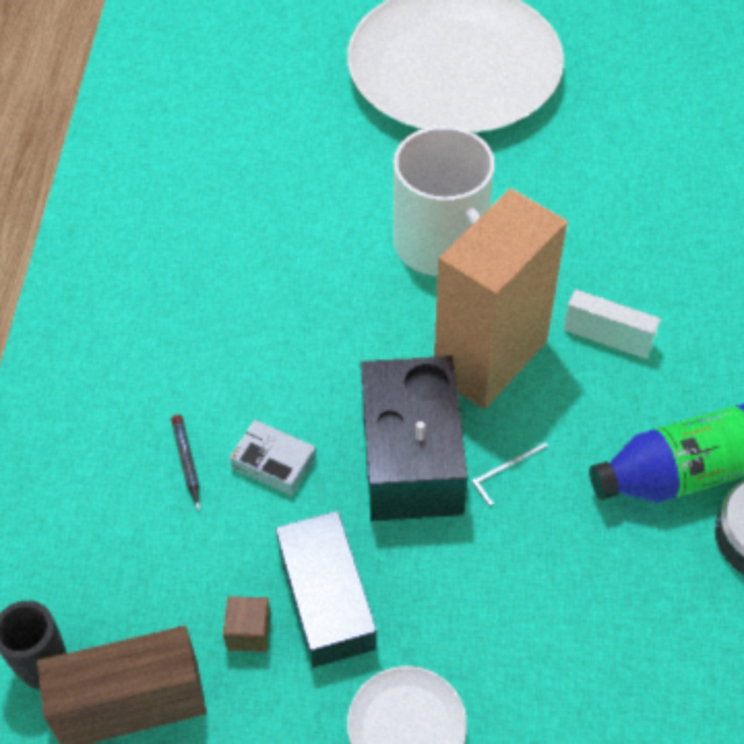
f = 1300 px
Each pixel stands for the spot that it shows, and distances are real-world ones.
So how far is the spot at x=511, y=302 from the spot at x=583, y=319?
144 mm
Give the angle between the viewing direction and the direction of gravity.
35 deg
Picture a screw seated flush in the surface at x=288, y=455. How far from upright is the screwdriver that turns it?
0 deg
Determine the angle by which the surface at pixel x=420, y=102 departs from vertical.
90 deg
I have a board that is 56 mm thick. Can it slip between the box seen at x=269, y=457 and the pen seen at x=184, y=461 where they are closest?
no
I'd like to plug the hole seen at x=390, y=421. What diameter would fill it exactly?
22 mm
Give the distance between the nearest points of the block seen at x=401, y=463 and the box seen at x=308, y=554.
27 mm
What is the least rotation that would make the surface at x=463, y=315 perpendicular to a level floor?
0 deg
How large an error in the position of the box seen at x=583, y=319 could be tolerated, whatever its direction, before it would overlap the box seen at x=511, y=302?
20 mm
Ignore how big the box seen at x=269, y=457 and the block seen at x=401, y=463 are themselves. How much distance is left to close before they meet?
42 mm
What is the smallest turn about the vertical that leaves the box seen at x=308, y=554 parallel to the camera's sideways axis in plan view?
73 deg
